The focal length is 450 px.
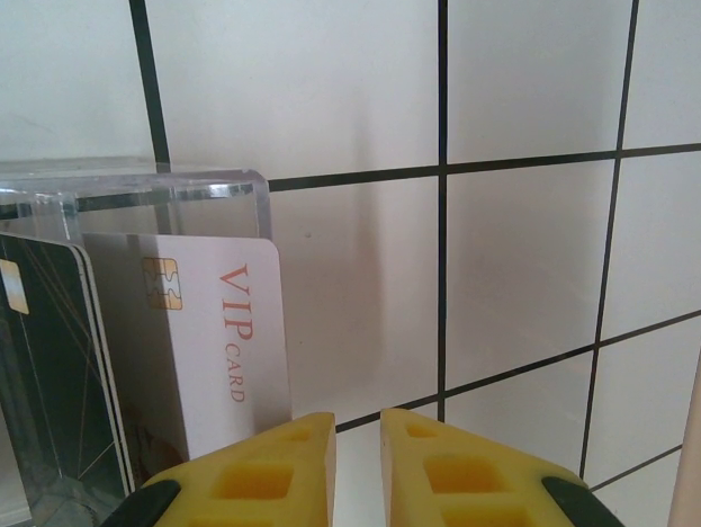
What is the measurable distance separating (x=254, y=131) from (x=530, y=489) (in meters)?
0.122

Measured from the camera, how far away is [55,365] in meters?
0.087

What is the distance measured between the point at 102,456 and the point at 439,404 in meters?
0.148

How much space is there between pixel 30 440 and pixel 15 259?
0.149 feet

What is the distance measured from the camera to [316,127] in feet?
0.489

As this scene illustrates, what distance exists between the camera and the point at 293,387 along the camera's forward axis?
0.167 metres

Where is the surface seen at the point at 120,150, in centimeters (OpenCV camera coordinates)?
(-6.6, -3.2, 12.7)

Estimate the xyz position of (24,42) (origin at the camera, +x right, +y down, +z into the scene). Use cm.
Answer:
(-8.3, -5.6, 11.3)

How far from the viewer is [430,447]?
2.80 inches

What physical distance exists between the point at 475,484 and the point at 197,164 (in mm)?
115

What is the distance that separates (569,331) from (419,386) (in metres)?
0.091

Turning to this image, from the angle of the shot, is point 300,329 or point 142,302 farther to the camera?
point 300,329

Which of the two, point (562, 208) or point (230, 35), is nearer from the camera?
point (230, 35)

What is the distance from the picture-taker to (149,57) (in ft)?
0.410

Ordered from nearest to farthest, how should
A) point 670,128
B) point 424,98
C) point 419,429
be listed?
point 419,429
point 424,98
point 670,128

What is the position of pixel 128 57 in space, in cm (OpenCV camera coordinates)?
(-6.2, -5.7, 12.3)

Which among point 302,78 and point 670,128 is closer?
point 302,78

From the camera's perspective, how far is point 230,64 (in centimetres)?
13.4

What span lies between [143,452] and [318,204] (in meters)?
0.091

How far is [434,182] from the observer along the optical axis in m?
0.173

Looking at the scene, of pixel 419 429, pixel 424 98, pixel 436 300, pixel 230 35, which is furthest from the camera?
pixel 436 300

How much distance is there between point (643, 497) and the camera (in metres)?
0.296

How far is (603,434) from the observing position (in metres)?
0.260
